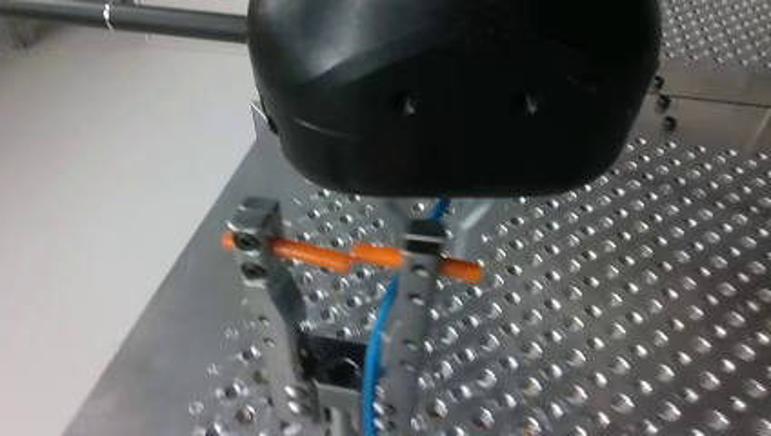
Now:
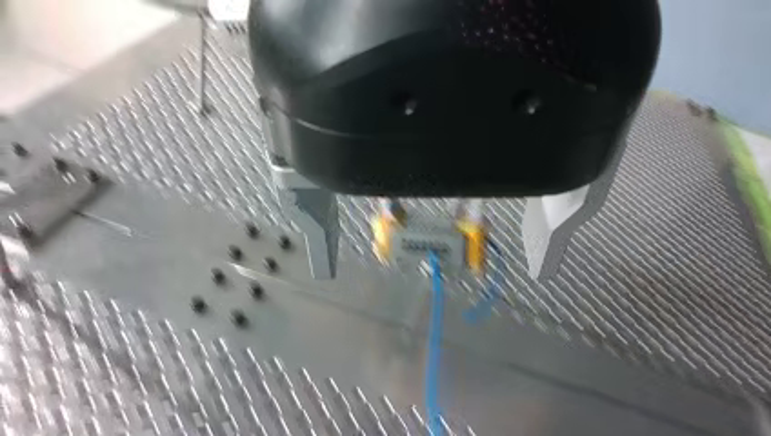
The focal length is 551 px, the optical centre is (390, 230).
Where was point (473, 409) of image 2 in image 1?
out of view
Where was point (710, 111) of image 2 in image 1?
out of view
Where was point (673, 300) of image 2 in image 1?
out of view
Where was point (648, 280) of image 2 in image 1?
out of view
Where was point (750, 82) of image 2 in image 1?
out of view
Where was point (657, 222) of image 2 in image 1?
out of view
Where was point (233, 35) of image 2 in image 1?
out of view
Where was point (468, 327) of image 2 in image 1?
out of view
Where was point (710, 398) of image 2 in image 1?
out of view
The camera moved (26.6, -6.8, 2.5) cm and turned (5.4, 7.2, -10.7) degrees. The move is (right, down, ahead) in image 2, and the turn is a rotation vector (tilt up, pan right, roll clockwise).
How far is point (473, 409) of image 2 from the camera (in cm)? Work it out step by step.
In image 1: out of view, so can't triangulate
Depth by eye ≈ 38.9 cm
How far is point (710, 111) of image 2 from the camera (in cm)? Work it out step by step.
In image 1: out of view, so can't triangulate
Depth by eye ≈ 98.3 cm
